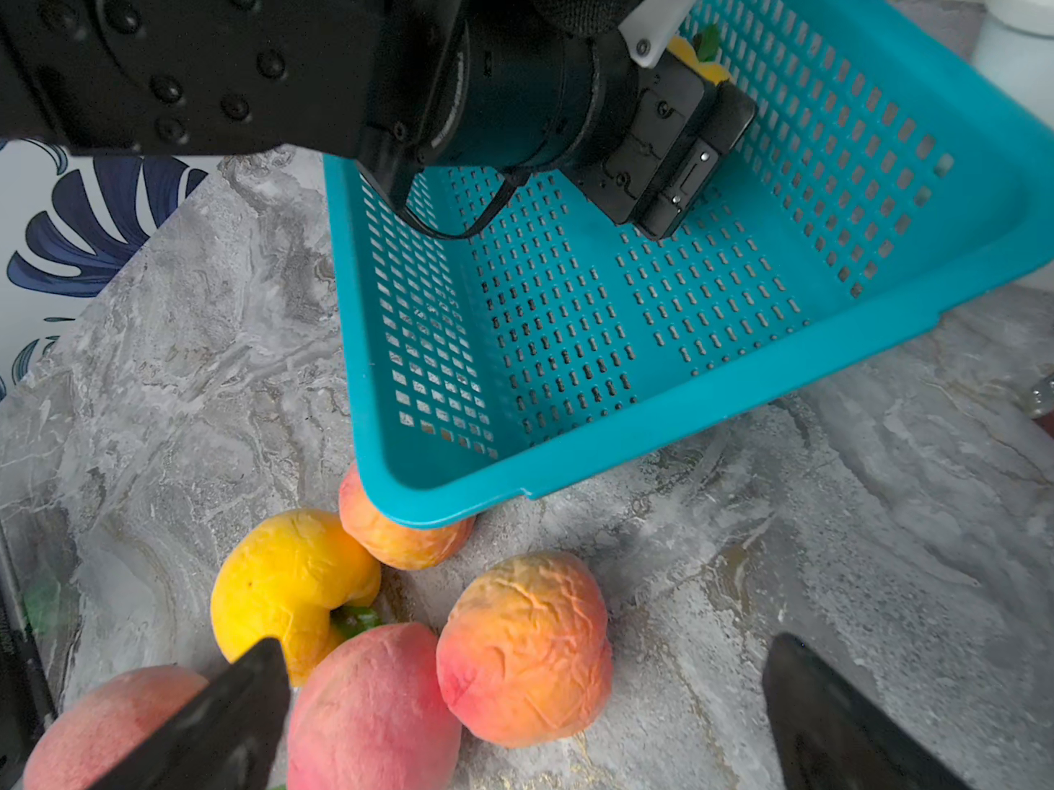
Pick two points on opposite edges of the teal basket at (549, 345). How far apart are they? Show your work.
True size ≈ 25.7 cm
Opposite edges: (346, 361), (982, 79)
Size in pixels = √((982 - 346)² + (361 - 79)²) = 696 px
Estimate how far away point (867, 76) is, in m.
0.199
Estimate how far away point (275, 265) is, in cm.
43.0
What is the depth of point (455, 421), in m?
0.249
